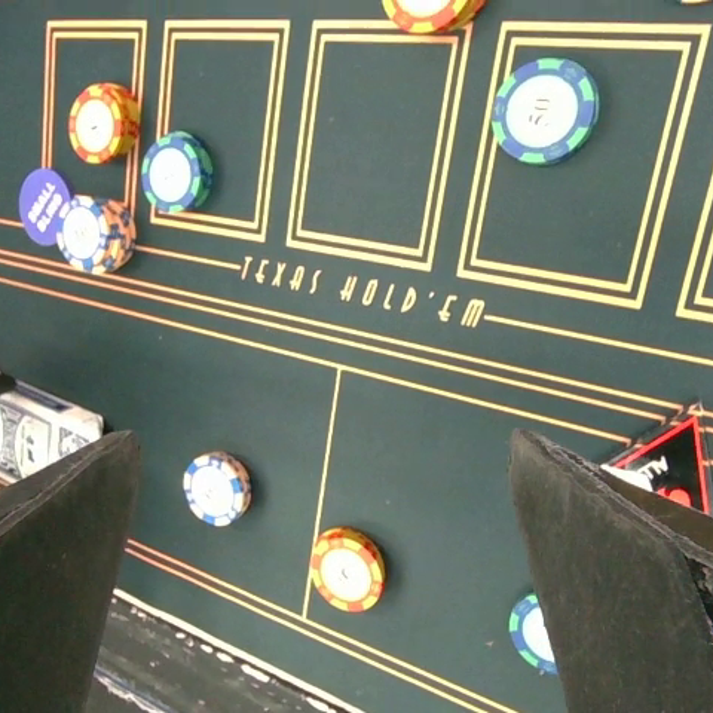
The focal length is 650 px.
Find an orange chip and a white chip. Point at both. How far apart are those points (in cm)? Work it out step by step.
Orange chip: pixel (348, 569), depth: about 32.9 cm
White chip: pixel (216, 487), depth: about 35.9 cm
Gap across the image: about 8.1 cm
Depth gap = 35.9 - 32.9 = 3.0 cm
Straight-line distance = sqrt(gap across the image^2 + depth gap^2) = sqrt(8.1^2 + 3.0^2) = 8.6 cm
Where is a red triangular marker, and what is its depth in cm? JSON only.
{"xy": [672, 461], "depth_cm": 26.1}
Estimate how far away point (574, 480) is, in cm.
11.2
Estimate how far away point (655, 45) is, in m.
0.25
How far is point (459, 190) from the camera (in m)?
0.29
